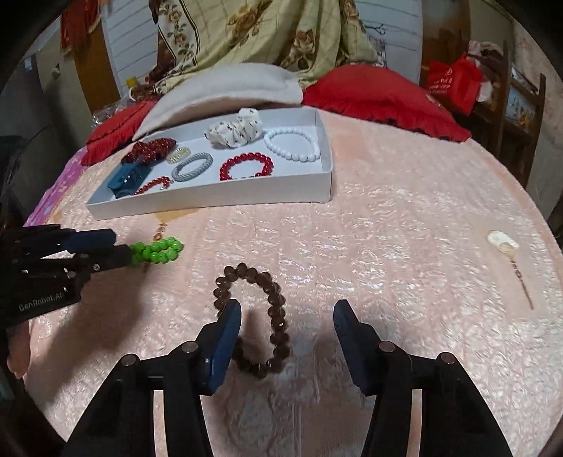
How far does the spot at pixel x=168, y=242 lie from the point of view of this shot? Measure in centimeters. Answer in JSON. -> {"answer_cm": 18.3}
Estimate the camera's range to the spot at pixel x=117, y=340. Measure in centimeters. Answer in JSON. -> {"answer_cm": 13.1}
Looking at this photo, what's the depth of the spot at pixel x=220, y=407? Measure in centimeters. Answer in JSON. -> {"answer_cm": 10.4}
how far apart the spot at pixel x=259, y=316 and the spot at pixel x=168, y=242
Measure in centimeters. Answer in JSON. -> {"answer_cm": 11.3}
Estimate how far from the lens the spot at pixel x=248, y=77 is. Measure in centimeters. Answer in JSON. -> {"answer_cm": 34.2}
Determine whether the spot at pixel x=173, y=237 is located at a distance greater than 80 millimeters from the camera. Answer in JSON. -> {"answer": true}
